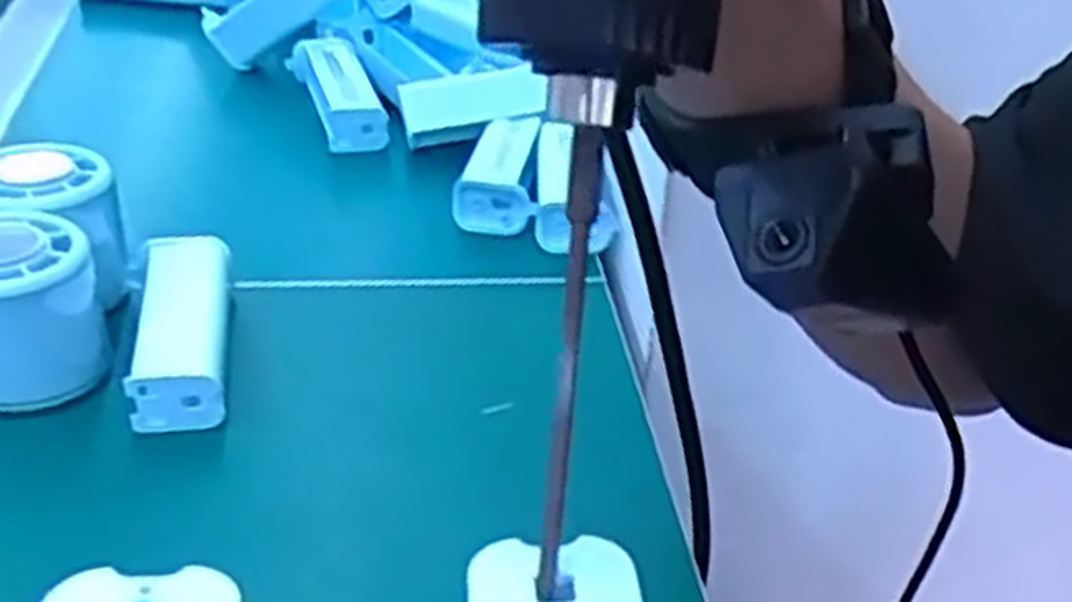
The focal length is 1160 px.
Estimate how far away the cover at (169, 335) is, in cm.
47.6
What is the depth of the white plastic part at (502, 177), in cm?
61.9
